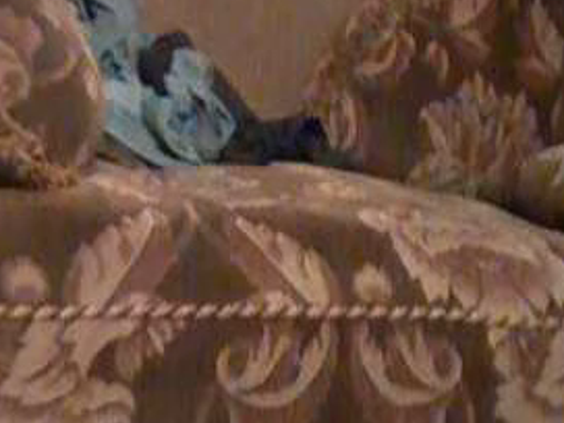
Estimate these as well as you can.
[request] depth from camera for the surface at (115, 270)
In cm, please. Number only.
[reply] 69.7
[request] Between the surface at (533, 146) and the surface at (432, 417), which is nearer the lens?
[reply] surface at (432, 417)
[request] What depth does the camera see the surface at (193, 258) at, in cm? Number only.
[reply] 72.9
